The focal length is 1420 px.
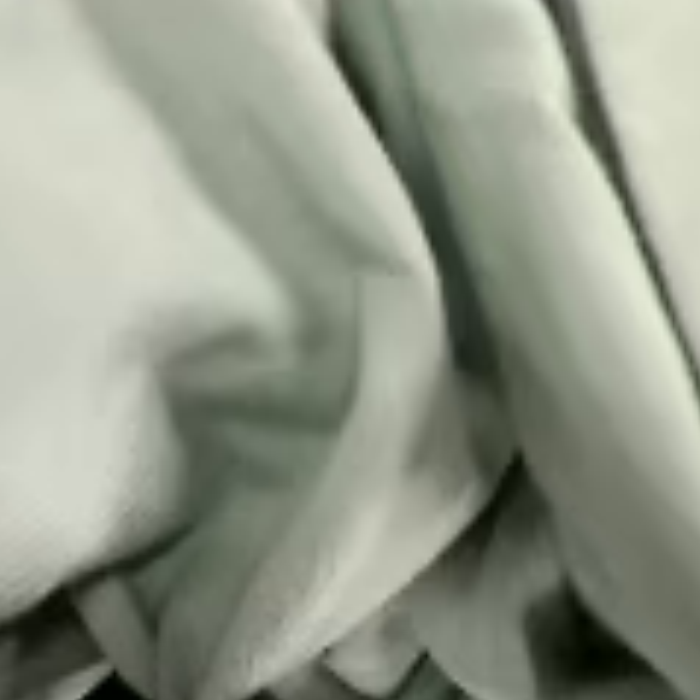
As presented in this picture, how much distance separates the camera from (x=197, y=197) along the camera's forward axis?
150mm

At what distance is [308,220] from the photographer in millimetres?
150

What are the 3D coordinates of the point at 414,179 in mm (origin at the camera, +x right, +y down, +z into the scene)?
(7, -19, 165)

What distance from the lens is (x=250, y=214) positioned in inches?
5.92

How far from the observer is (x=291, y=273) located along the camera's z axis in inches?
5.93

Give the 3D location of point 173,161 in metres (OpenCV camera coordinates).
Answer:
(-0.019, -0.020, 0.150)

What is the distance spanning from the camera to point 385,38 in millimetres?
164

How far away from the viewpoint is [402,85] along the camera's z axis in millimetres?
165

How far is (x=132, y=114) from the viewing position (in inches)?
5.89

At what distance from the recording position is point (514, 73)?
0.531 ft

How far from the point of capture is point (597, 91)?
0.173 meters
